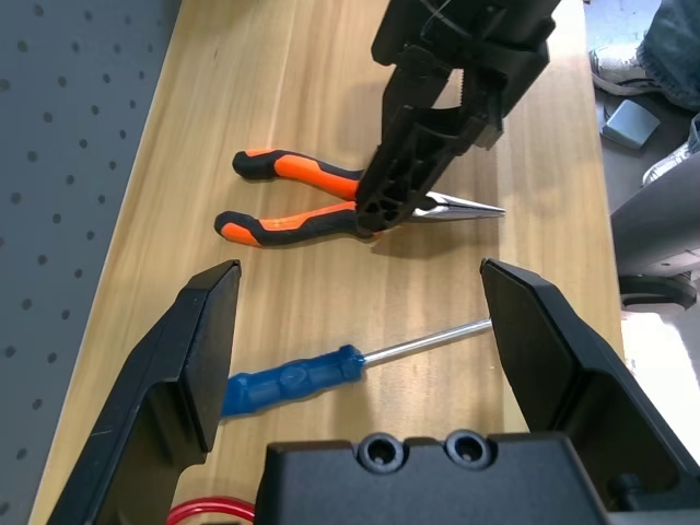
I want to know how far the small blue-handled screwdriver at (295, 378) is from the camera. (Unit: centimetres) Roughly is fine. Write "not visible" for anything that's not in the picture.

21 cm.

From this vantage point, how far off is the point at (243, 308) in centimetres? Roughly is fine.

24 cm.

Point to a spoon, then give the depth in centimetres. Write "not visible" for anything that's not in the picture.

not visible

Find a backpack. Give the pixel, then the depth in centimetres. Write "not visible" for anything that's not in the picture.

not visible

